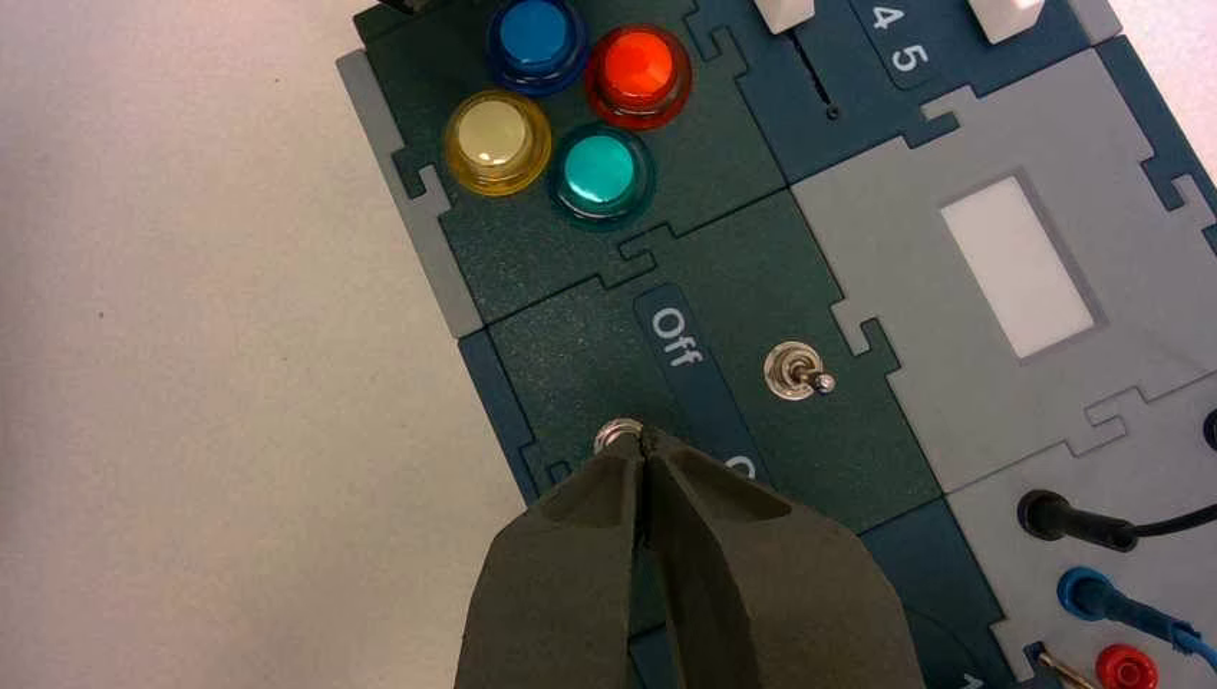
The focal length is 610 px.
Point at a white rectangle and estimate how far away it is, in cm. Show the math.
Location: (1028, 287)
Endpoints: (977, 191), (1057, 341)
Span in pixels = √((1057 - 977)² + (341 - 191)²) = 170 px
True span ≈ 4.9 cm
Distance from the camera = focal length · true span / span in pixels = 610 · 4.9 / 170 = 17.6 cm
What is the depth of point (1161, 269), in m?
0.174
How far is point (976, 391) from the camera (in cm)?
17.4
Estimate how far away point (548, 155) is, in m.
0.185
